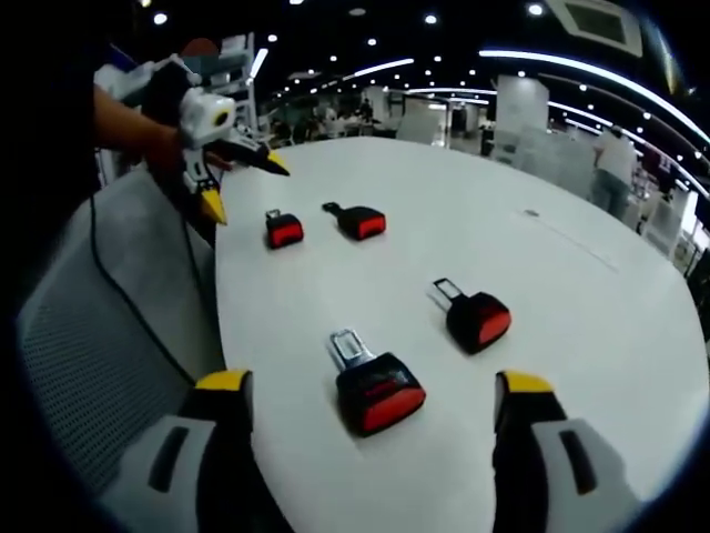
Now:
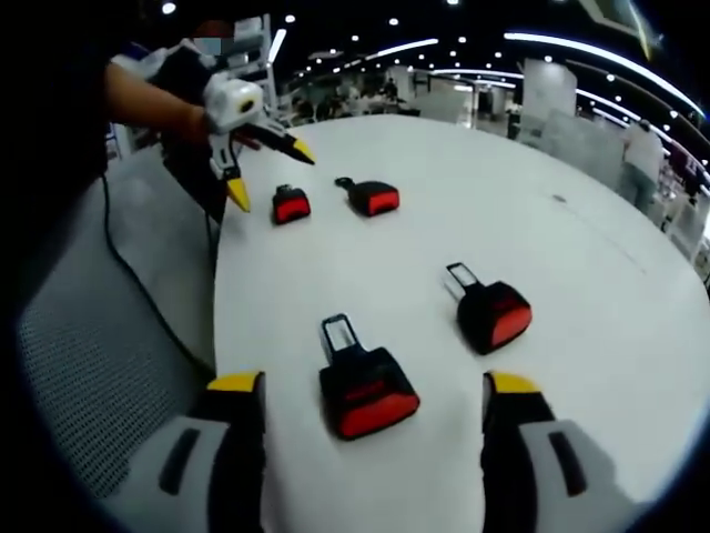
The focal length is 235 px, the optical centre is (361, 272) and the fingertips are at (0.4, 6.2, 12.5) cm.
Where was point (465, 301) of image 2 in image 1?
[452, 311]
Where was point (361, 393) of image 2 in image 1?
[373, 393]
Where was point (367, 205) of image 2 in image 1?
[357, 230]
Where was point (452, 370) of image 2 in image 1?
[448, 368]
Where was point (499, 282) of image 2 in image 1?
[481, 293]
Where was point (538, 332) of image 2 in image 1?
[520, 334]
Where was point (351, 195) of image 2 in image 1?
[340, 221]
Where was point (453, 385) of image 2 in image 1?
[450, 382]
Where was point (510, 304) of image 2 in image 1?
[492, 311]
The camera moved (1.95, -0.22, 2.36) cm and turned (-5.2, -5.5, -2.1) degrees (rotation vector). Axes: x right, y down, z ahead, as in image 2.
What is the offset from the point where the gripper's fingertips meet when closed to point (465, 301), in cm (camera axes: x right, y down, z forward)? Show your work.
Same point in image 1: (452, 311)
Lens distortion: too large to triangulate
Estimated depth ≈ 16.4 cm
Right of the camera ≈ 7.8 cm
Down from the camera ≈ 2.2 cm
Offset = (right, down, depth) - fingertips = (7.8, 2.2, 16.4) - (0.4, 6.2, 12.5) = (7.4, -4.0, 3.9) cm
If I closed now, would that point be between the fingertips? no
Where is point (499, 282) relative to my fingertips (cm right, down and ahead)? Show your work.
Same point in image 1: (481, 293)
Lens distortion: too large to triangulate
Estimated depth ≈ 16.4 cm
Right of the camera ≈ 11.0 cm
Down from the camera ≈ 0.8 cm
Offset = (right, down, depth) - fingertips = (11.0, 0.8, 16.4) - (0.4, 6.2, 12.5) = (10.6, -5.4, 3.9) cm
If I closed now, would that point be between the fingertips? no
